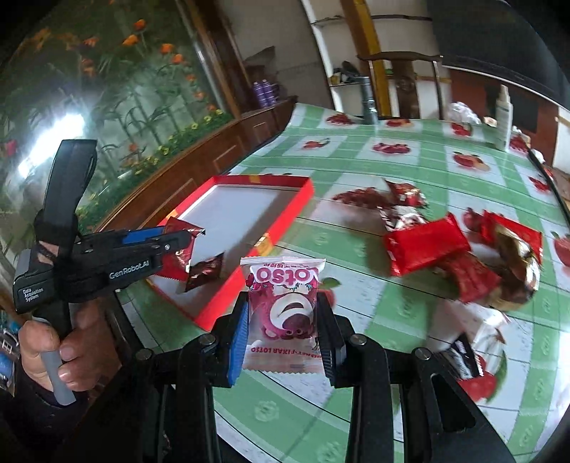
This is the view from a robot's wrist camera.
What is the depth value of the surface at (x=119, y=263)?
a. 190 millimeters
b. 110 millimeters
b.
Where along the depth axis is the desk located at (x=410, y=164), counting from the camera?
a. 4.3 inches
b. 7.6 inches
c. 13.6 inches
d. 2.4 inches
c.
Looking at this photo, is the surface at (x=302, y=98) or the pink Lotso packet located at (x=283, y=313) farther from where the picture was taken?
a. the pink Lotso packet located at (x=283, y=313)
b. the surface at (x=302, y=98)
b.
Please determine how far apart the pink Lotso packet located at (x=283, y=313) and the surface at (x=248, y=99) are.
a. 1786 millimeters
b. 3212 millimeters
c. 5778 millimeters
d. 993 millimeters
a.
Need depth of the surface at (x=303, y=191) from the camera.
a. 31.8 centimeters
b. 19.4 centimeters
a.
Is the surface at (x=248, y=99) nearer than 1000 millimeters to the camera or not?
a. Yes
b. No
b.
